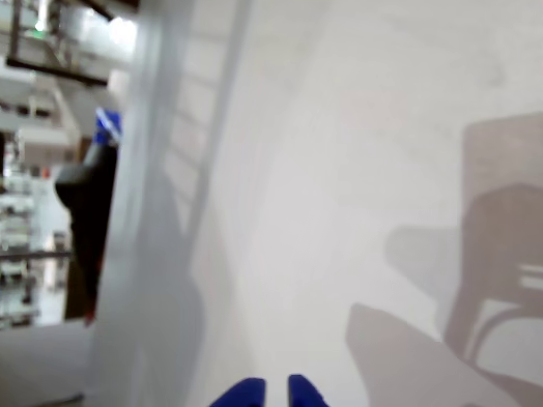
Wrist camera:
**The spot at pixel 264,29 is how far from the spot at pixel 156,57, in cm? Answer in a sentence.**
The distance of the spot at pixel 156,57 from the spot at pixel 264,29 is about 18.7 cm.

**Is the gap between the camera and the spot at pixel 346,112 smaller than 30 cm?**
Yes

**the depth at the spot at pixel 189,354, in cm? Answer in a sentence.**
The camera is separated from the spot at pixel 189,354 by 32.2 cm.

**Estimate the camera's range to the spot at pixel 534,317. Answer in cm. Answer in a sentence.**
Measured from the camera, the spot at pixel 534,317 is 10.6 cm away.

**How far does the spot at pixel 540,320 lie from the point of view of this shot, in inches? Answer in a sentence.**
The depth of the spot at pixel 540,320 is 4.1 in.

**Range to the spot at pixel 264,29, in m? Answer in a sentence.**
The spot at pixel 264,29 sits 0.203 m from the camera.

